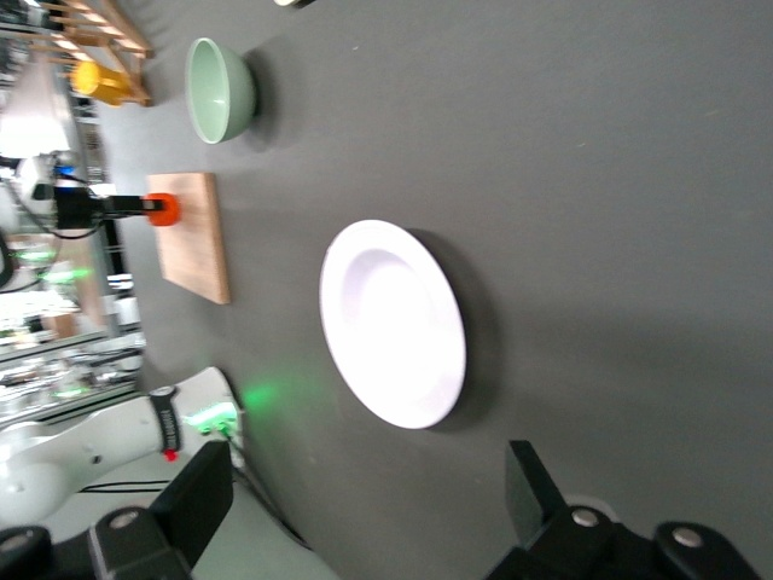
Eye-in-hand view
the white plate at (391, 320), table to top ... 1.4 inches.
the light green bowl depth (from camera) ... 26.3 inches.
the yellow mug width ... 2.5 inches.
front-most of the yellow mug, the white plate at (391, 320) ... The white plate.
